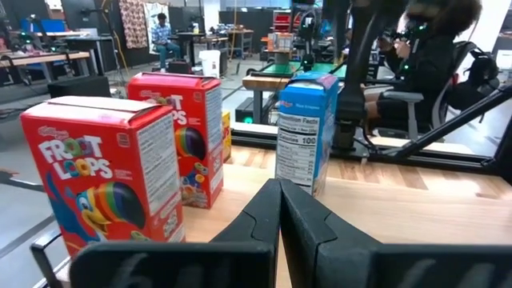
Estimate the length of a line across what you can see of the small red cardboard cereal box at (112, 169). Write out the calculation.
True size ≈ 8.5 cm
Opposite edges: (43, 179), (176, 161)
Apparent size = √((176 − 43)² + (179 − 161)²) = 134 px
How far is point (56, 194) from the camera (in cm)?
16.8
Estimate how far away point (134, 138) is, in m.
0.132
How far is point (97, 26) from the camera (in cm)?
380.9
